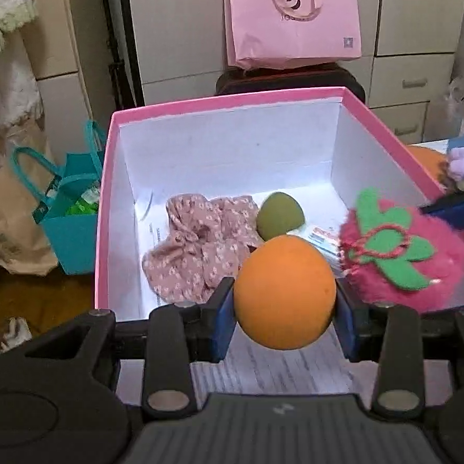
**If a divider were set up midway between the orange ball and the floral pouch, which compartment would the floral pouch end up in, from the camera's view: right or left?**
Left

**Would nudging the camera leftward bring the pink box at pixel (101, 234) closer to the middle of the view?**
Yes

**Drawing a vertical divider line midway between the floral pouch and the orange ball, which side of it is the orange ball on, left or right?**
Right

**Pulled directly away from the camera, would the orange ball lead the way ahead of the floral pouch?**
No

